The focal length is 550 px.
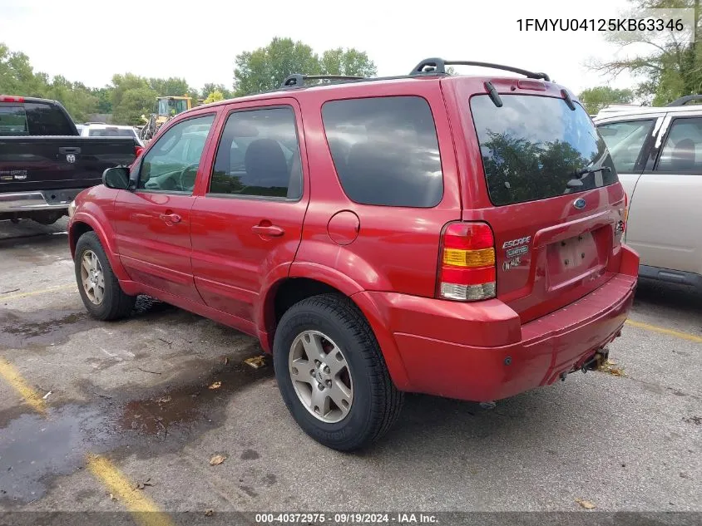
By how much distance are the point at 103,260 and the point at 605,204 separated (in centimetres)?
393

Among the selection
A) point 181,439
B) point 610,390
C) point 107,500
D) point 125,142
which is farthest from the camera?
point 125,142

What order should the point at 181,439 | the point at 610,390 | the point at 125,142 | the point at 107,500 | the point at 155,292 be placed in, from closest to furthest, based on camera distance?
the point at 107,500, the point at 181,439, the point at 610,390, the point at 155,292, the point at 125,142

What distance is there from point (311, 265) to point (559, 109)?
5.30 ft

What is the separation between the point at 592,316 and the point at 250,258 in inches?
74.8

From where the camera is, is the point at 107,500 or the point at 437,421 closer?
the point at 107,500

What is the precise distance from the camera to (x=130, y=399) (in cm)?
353

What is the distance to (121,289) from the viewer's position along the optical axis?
187 inches

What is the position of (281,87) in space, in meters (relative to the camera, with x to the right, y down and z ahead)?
(-0.45, -1.14, 3.59)

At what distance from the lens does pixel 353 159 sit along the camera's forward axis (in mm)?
2807

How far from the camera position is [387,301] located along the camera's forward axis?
2553mm

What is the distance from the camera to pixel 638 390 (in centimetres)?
367

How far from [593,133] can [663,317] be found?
2682 mm

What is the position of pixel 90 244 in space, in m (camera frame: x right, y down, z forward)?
(-2.30, -0.16, 4.88)

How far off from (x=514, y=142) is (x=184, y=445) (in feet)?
7.68

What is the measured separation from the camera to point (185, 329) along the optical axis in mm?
4788

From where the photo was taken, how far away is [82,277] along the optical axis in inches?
201

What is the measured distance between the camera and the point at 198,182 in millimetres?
3685

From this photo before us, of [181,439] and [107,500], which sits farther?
[181,439]

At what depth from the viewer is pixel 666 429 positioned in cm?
319

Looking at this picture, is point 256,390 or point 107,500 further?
point 256,390

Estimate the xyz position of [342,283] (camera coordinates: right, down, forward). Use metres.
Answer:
(-0.04, 0.10, 2.69)

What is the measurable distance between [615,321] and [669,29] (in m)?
31.5
